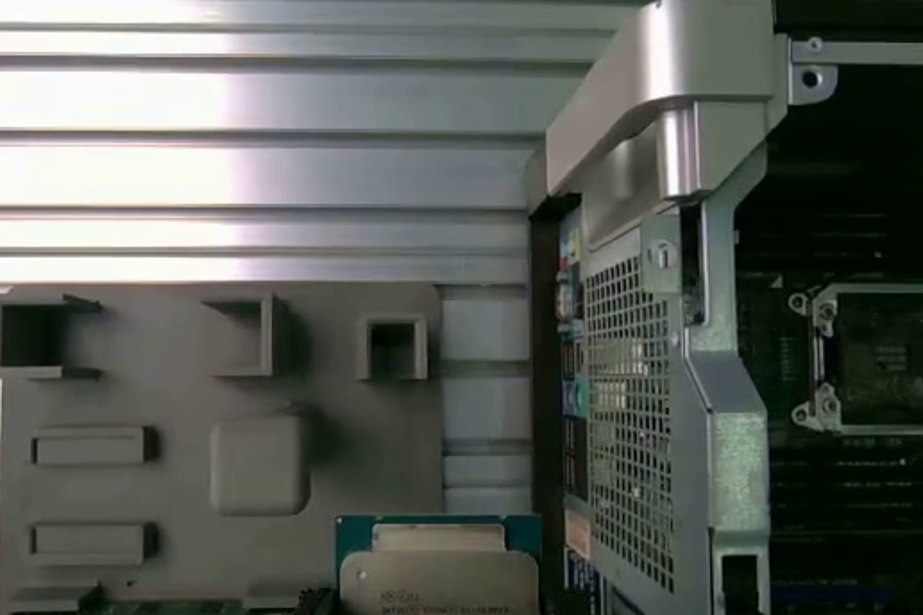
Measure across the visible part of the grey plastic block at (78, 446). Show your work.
Physical span ≈ 5.8 cm
Opposite edges: (31, 446), (152, 446)
Span in the image = 152 - 31 = 121 px
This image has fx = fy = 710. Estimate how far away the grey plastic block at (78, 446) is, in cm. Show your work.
Depth = focal length · physical span / span in the image = 710 · 5.8 / 121 = 34.0 cm
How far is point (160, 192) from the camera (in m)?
0.363
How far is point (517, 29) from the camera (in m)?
0.373
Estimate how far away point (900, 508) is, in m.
0.346
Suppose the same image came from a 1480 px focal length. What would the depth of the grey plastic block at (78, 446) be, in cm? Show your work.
Depth = focal length · physical span / span in the image = 1480 · 5.8 / 121 = 70.9 cm
